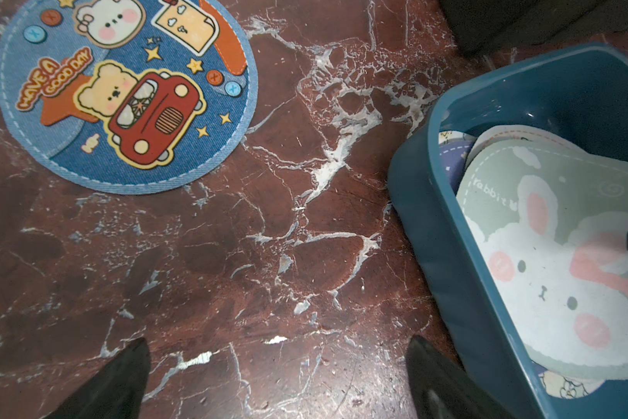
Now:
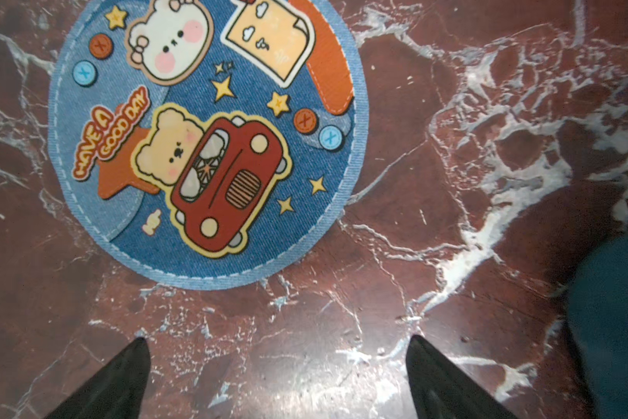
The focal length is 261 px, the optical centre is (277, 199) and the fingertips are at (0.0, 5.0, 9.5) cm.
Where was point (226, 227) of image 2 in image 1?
[156, 146]
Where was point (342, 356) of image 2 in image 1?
[251, 239]
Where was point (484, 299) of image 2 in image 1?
[343, 192]
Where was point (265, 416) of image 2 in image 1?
[191, 295]
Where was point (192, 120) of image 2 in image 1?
[128, 72]
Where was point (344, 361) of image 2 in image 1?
[253, 243]
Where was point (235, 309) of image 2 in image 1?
[163, 210]
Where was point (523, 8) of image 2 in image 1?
[342, 28]
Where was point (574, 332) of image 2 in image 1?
[397, 209]
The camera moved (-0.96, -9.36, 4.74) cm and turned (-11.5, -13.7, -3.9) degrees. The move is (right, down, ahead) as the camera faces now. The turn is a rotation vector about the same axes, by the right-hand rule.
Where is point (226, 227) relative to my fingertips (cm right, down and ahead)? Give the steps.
Same point in image 1: (156, 146)
Lens distortion: small
With the camera's turn undone = (156, 146) rotated by (11.5, 13.7, 3.9) degrees = (226, 89)
Disparity in y = 89 - 227 = -138 px
Pixels from centre = 89 - 199 = -110 px
Depth = (focal length * move down - pixels from centre * move ahead) / disparity = (261 * (-9.36) - (-110) * 4.74) / (-138) = (-2442.96 - (-521.4)) / (-138) = -1921.56 / (-138) = 13.9 cm
Right of the camera = (x - centre x) * depth / focal length = (226 - 277) * 13.9 / 261 = -2.7 cm
Down from the camera = (y - centre y) * depth / focal length = (227 - 199) * 13.9 / 261 = 1.5 cm
From the fingertips = (right, down, depth) - fingertips = (-2.7, 1.5, 13.9) - (0.0, 5.0, 9.5) = (-2.7, -3.5, 4.4) cm
Is that point where the fingertips would close? no
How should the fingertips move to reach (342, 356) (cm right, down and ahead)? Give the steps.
Same point in image 1: (251, 239)
Lens distortion: small
With the camera's turn undone = (251, 239) rotated by (11.5, 13.7, 3.9) degrees = (313, 186)
Disparity in y = 186 - 356 = -170 px
Pixels from centre = 186 - 199 = -13 px
Depth = (focal length * move down - pixels from centre * move ahead) / disparity = (261 * (-9.36) - (-13) * 4.74) / (-170) = (-2442.96 - (-61.62)) / (-170) = -2381.34 / (-170) = 14.0 cm
Right of the camera ≈ 3.5 cm
Down from the camera ≈ 7.9 cm
From the fingertips = (right, down, depth) - fingertips = (3.5, 7.9, 14.0) - (0.0, 5.0, 9.5) = (3.5, 2.9, 4.5) cm
Is that point where the fingertips would close? no
